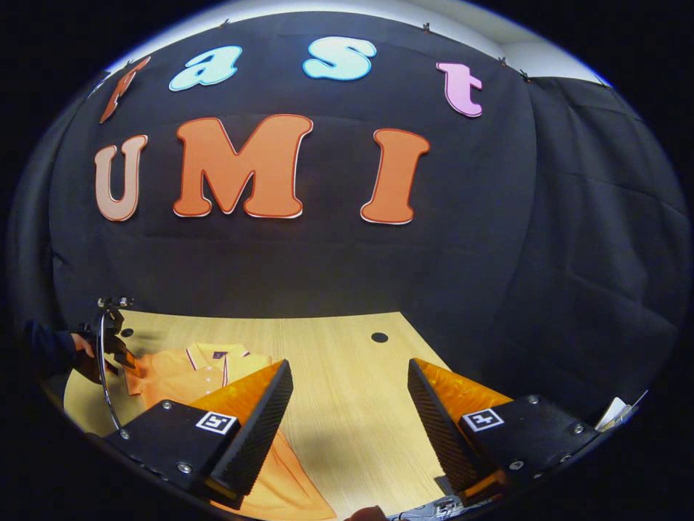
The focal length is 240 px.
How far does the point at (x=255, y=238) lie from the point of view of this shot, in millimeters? 608 mm
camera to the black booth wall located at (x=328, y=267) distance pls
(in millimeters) 691 mm
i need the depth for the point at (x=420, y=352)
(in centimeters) 58.4 cm
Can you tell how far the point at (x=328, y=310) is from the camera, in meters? 0.758 m
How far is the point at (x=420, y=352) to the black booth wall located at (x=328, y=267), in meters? 0.389 m
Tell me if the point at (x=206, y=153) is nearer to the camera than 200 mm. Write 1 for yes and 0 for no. 0
